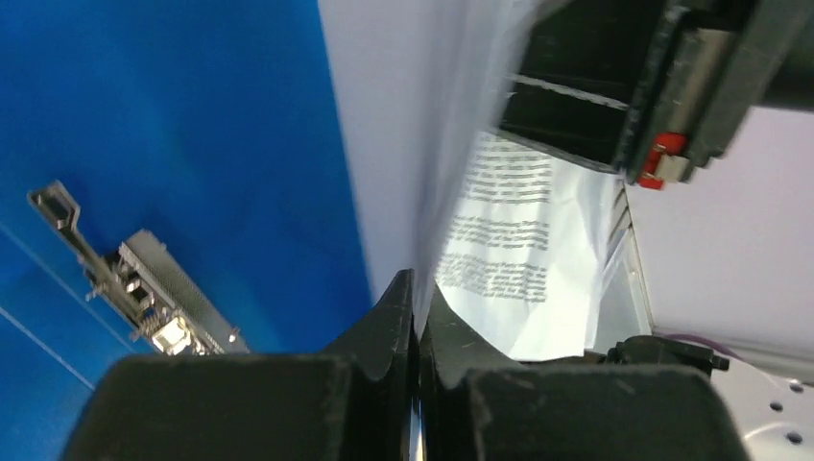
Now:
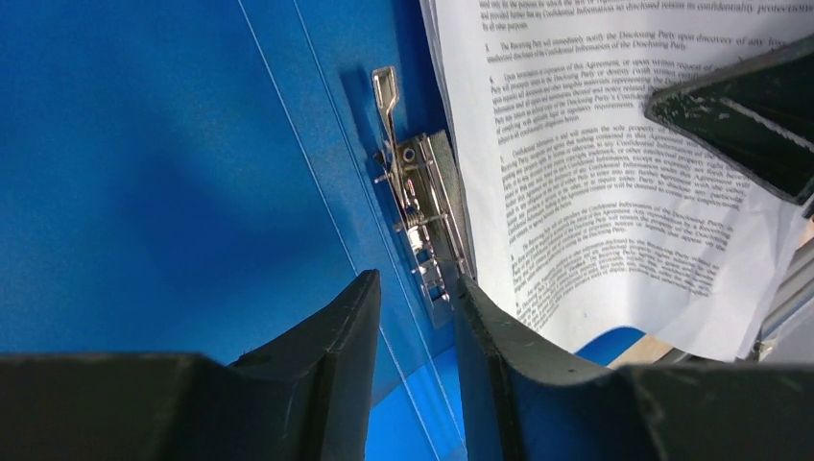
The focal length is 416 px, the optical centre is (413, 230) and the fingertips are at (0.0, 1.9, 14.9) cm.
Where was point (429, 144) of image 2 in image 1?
[127, 248]
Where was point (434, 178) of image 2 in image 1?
[147, 277]
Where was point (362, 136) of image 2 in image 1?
[49, 261]
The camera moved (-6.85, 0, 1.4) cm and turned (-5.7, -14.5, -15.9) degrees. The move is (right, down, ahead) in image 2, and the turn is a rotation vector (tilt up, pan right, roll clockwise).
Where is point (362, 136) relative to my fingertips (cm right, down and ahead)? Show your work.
Same point in image 1: (49, 261)
Lens distortion: small
Without the rotation = (49, 261) rotated by (5.7, 14.5, 15.9) degrees = (211, 146)
Shift in x = 211 - 362 = -151 px
Pixels from centre = 211 - 413 = -202 px
Depth = (focal length · move right - pixels from centre · move ahead) / shift = (416 · (-6.85) - (-202) · 1.4) / (-151) = (-2849.6 - (-282.8)) / (-151) = -2566.8 / (-151) = 17.0 cm
Right of the camera = (x - centre x) · depth / focal length = (362 - 413) · 17.0 / 416 = -2.1 cm
Down from the camera = (y - centre y) · depth / focal length = (136 - 230) · 17.0 / 416 = -3.8 cm
From the fingertips = (right, down, depth) - fingertips = (-2.1, -3.8, 17.0) - (0.0, 1.9, 14.9) = (-2.1, -5.7, 2.1) cm
Between the fingers? no
